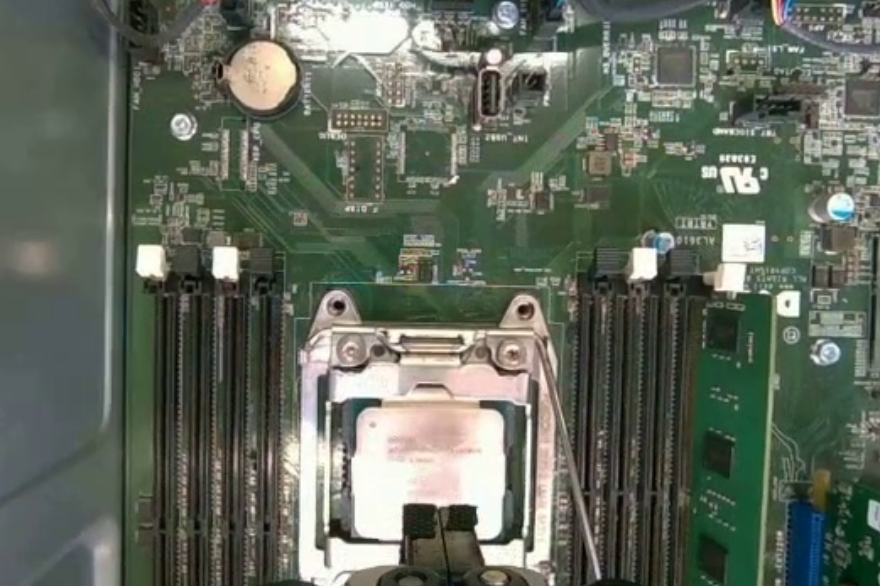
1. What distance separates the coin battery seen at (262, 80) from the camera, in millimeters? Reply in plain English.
From the viewpoint of this photo, the coin battery seen at (262, 80) is 191 mm away.
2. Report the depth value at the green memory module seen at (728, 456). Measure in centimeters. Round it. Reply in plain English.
Along the camera's viewing axis, the green memory module seen at (728, 456) is 18 cm out.
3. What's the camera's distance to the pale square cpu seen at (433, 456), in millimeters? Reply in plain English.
Seen from the camera, the pale square cpu seen at (433, 456) lies at a depth of 192 mm.
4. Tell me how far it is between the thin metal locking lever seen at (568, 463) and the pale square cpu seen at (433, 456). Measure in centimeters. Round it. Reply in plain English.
The vector from the thin metal locking lever seen at (568, 463) to the pale square cpu seen at (433, 456) has a length of 4 cm.
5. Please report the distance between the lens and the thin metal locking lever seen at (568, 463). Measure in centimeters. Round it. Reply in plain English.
The thin metal locking lever seen at (568, 463) is at a depth of 20 cm.
